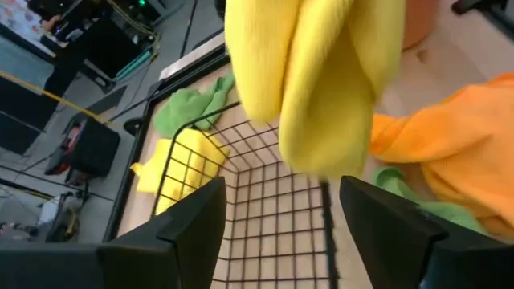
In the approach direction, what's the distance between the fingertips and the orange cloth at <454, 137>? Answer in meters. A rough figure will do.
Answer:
0.14 m
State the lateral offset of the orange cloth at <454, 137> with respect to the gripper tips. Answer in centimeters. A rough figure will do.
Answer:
18 cm to the right
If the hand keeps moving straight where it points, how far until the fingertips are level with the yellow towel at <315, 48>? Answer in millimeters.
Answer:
13 mm
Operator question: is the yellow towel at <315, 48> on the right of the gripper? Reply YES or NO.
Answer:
YES
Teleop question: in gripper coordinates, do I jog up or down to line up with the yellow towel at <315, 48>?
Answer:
up
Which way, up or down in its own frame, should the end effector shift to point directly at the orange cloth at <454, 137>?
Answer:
down
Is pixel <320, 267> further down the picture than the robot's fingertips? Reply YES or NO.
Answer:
YES
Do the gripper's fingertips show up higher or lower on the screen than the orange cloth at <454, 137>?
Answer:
lower
